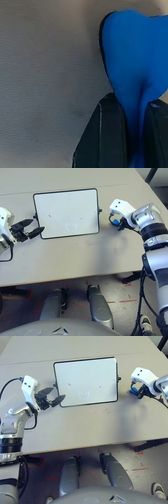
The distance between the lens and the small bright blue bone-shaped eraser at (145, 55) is 115 mm.
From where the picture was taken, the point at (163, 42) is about 115 mm away.
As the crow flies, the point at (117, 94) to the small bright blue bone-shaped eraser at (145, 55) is 20 mm.
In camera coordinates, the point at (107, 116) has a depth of 103 mm.
